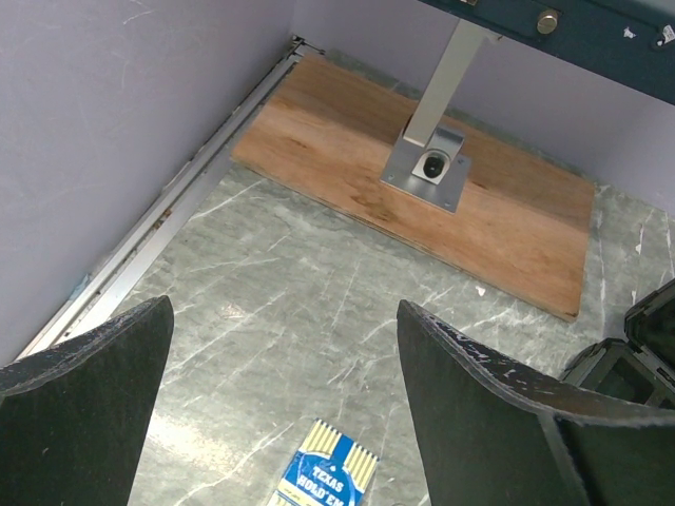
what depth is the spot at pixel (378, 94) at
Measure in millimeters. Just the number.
637

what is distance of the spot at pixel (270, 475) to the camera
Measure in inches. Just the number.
15.2

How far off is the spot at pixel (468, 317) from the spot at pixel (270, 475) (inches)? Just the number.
10.5

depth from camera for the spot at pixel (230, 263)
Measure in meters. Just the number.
0.475

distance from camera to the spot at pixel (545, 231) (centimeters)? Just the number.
58.5

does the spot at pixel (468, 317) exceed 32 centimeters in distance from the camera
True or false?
true

